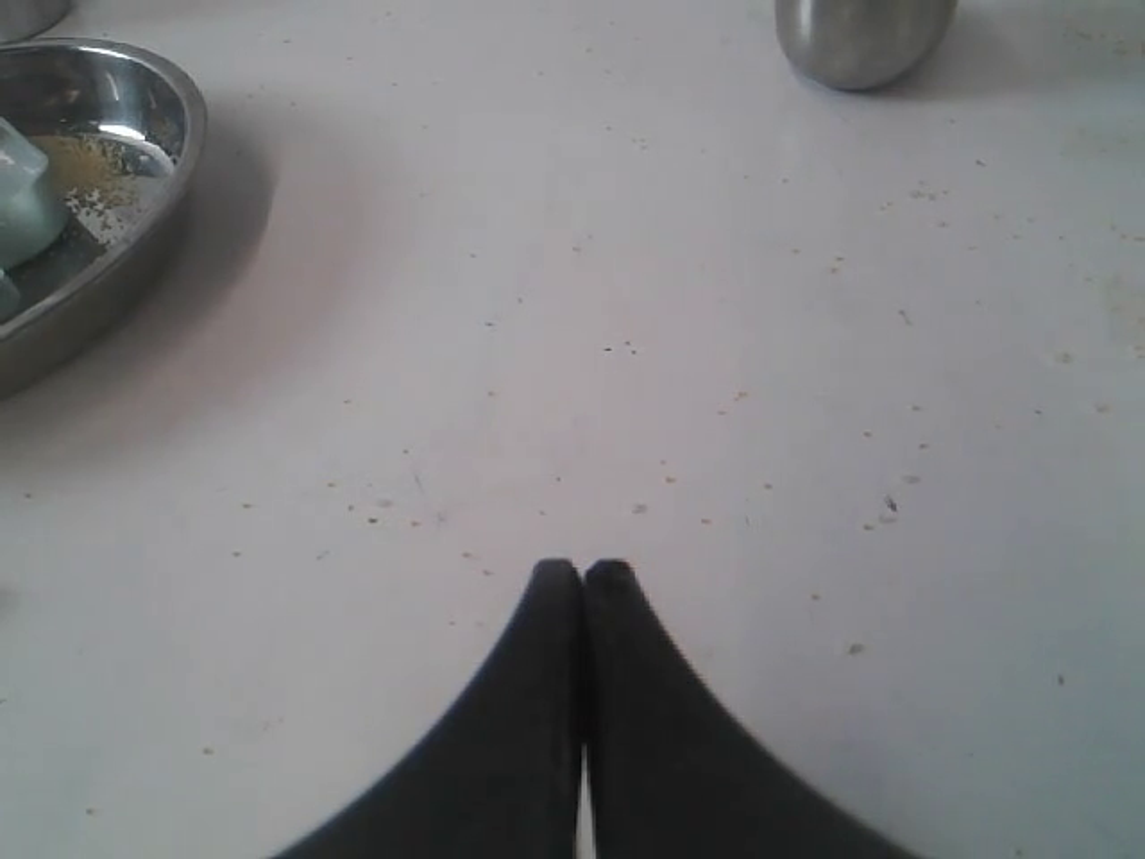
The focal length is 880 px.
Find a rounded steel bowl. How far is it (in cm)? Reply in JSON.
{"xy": [845, 43], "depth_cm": 33.3}
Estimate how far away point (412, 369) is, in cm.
27.1
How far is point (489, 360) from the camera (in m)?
0.271
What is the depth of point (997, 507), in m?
0.218
